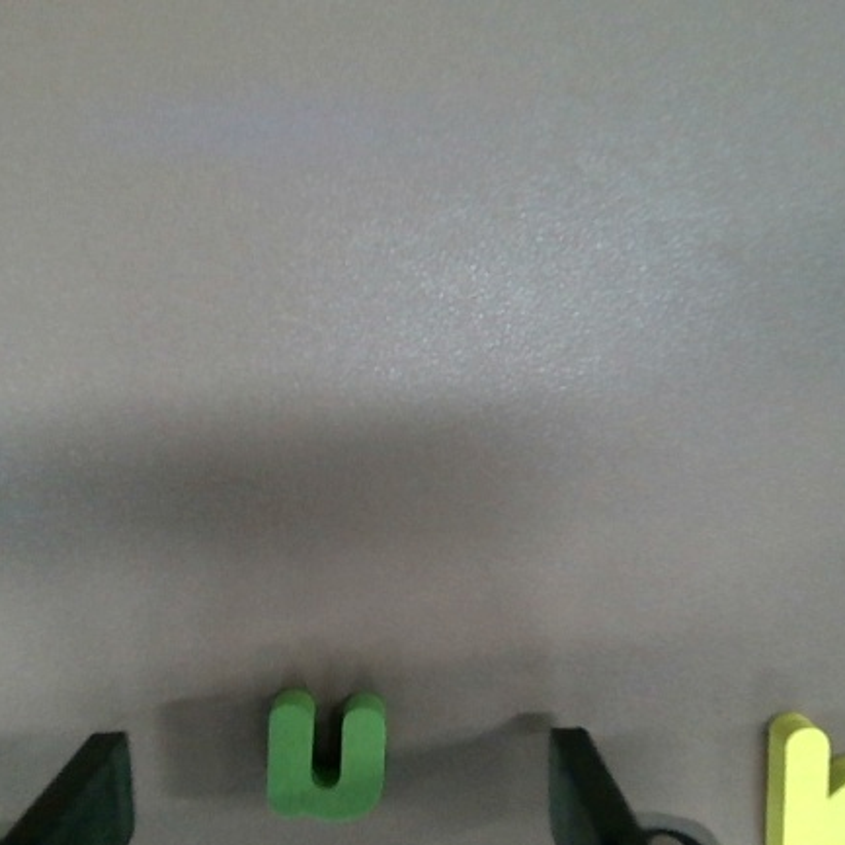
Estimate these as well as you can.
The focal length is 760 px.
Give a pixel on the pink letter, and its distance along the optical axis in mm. I can't answer that: there isn't a pink letter in the photo.
At which pixel can you see a green U-shaped letter, and how far away, in mm? <328, 799>, 149 mm
